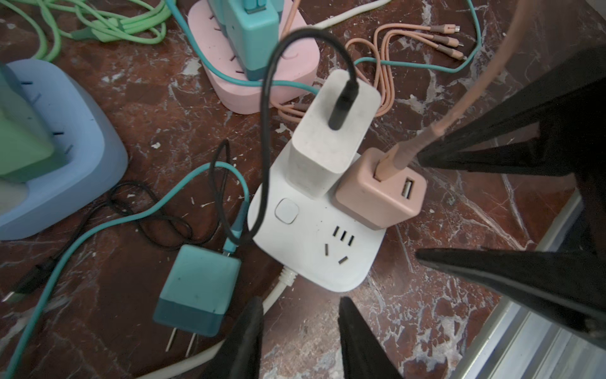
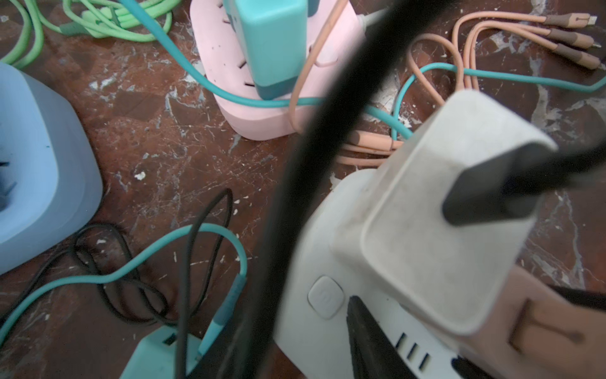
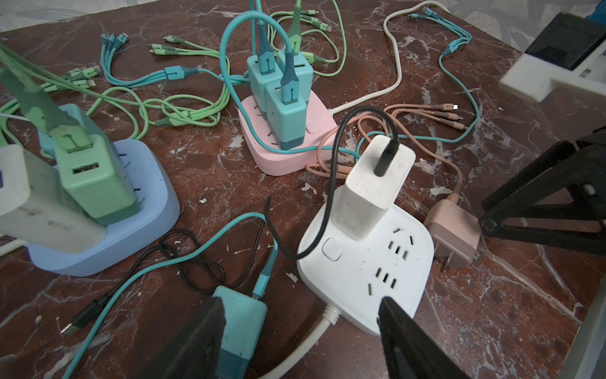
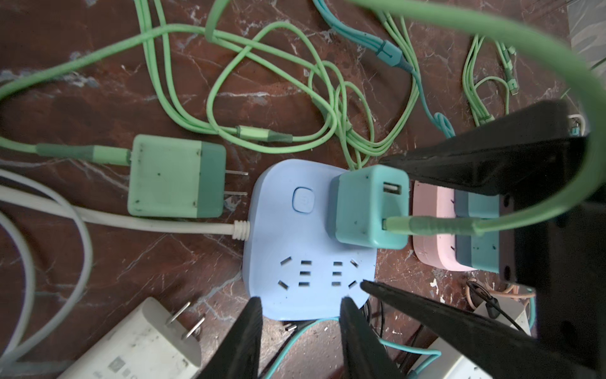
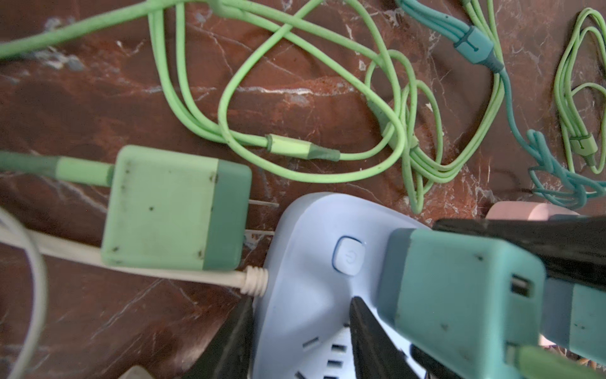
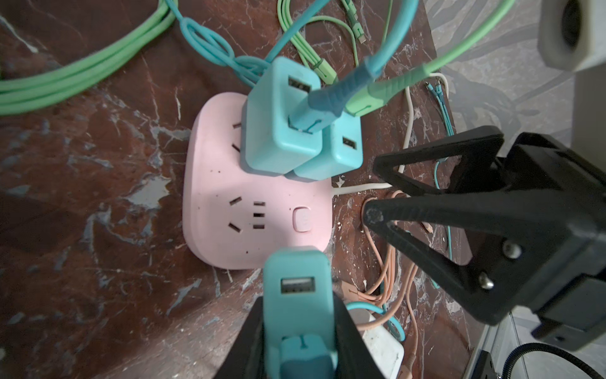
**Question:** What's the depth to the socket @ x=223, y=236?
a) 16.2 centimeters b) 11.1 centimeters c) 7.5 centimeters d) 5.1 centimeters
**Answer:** b)

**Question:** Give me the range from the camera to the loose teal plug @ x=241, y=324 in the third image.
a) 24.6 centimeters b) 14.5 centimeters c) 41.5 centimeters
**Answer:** b)

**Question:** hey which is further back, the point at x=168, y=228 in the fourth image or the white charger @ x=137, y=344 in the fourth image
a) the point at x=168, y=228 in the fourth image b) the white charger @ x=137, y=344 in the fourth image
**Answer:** a)

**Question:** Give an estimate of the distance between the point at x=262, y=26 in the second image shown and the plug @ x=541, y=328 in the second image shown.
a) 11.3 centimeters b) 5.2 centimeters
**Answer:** a)

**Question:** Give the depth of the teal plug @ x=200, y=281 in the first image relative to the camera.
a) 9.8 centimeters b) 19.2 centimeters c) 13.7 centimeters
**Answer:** c)

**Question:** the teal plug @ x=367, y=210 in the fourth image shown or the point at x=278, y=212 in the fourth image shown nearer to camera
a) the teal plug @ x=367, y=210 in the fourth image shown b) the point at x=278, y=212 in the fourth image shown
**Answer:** a)

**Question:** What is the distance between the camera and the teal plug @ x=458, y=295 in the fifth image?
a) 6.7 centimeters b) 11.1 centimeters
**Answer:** a)

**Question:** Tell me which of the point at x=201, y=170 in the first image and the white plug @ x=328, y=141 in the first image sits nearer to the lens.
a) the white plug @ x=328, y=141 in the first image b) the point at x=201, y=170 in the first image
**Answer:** a)

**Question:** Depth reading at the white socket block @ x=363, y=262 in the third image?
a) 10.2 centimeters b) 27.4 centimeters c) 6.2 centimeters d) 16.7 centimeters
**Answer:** d)

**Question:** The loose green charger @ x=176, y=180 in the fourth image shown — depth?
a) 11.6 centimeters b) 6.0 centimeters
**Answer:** a)

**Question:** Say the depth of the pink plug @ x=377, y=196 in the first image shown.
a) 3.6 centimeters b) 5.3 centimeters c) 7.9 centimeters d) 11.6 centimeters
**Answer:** d)

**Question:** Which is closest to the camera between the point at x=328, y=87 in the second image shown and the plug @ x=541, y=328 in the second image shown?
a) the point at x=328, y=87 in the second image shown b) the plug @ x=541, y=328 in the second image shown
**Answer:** b)

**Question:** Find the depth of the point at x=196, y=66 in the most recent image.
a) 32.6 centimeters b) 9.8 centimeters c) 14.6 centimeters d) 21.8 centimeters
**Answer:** c)

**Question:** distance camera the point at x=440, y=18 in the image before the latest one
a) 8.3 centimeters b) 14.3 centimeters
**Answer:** b)

